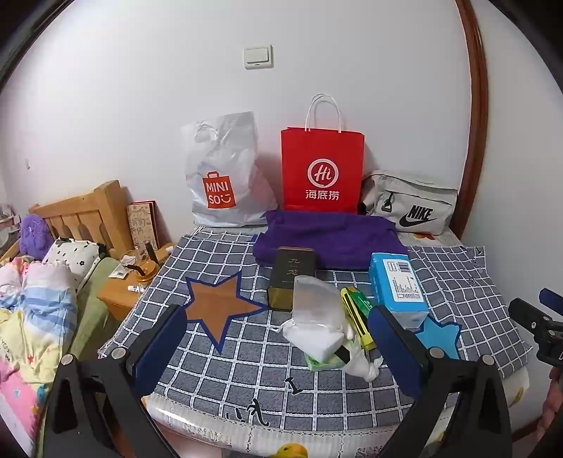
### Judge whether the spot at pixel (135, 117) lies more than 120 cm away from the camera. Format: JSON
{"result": false}

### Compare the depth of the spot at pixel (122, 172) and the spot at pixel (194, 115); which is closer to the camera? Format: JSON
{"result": "spot at pixel (194, 115)"}

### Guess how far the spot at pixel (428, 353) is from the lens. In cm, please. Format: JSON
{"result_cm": 6.3}

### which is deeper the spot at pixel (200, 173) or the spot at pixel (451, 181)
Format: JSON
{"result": "spot at pixel (451, 181)"}

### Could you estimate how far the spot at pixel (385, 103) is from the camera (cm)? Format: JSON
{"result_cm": 52.5}

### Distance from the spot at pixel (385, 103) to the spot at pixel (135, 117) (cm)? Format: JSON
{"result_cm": 91.5}

